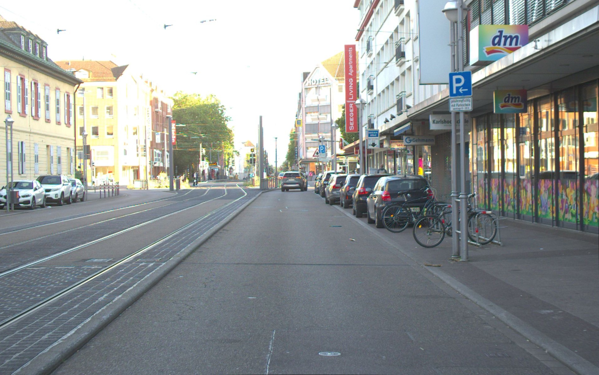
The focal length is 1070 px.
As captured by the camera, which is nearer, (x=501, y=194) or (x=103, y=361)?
(x=103, y=361)

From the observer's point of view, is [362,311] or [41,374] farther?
[362,311]

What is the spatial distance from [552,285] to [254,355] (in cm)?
663

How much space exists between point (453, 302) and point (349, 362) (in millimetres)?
4530

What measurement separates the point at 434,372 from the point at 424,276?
26.4 ft

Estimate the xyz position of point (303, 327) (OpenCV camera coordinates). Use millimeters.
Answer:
(64, 1451, 10871)

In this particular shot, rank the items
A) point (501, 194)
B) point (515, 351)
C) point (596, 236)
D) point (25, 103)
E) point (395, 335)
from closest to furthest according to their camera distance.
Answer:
point (515, 351)
point (395, 335)
point (596, 236)
point (501, 194)
point (25, 103)

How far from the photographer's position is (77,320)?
10.7 metres

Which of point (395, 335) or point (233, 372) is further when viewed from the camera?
point (395, 335)

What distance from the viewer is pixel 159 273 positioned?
50.9 feet

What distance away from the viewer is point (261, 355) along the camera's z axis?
30.2 ft

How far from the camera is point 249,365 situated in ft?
28.5

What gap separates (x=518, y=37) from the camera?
2548 centimetres

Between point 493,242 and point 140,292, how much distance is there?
1080 cm

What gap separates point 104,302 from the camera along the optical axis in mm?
12018

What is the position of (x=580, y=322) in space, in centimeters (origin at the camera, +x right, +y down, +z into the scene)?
(294, 144, 1112)

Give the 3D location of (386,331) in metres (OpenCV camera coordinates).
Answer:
(0.88, 1.46, 10.65)

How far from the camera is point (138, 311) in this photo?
1190 cm

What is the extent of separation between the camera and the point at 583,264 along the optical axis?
17034mm

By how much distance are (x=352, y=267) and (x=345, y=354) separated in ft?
27.9

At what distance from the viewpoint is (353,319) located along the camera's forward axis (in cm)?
1148

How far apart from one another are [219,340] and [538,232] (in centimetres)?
1599

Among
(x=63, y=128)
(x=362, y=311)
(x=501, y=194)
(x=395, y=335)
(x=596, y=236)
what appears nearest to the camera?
(x=395, y=335)
